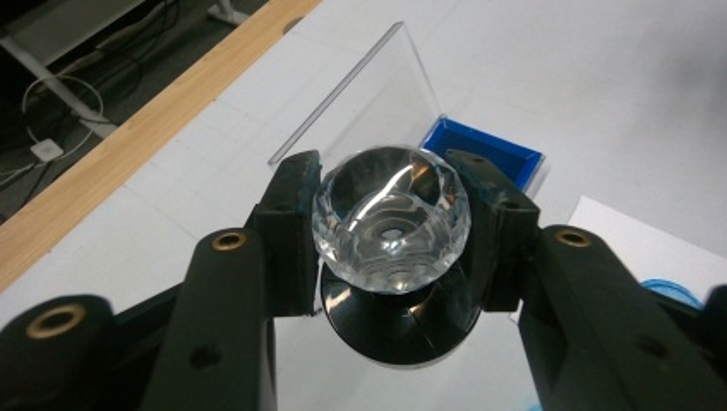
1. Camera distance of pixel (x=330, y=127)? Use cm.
Approximately 23.2 cm
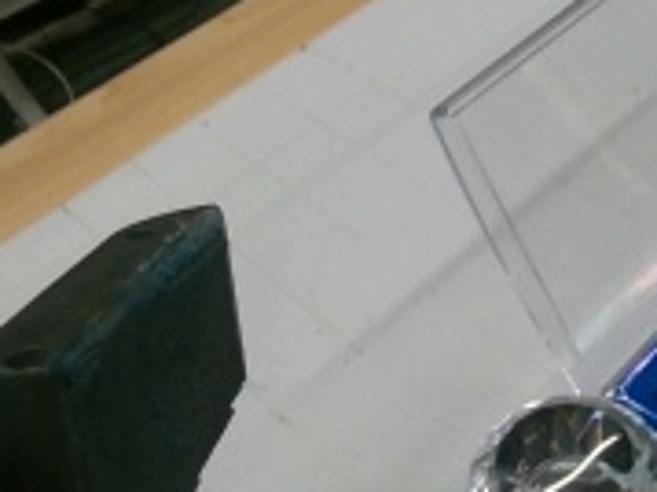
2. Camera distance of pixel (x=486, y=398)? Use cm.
Approximately 21.5 cm
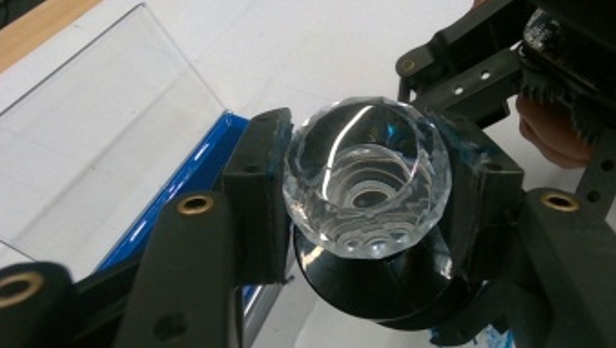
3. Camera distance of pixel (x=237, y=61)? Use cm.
Approximately 33.4 cm
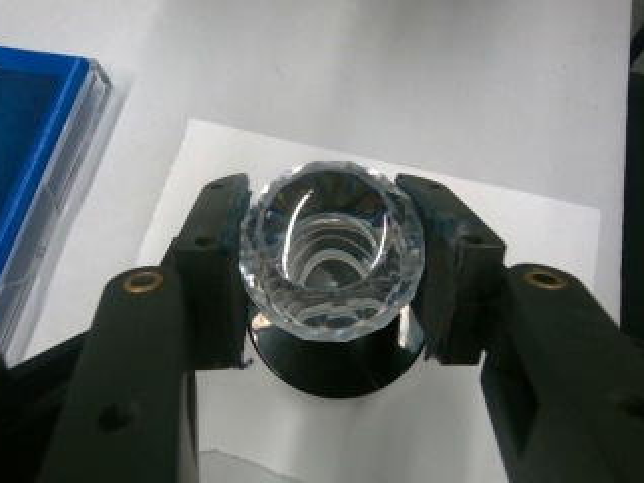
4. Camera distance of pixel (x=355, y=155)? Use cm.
Approximately 15.4 cm
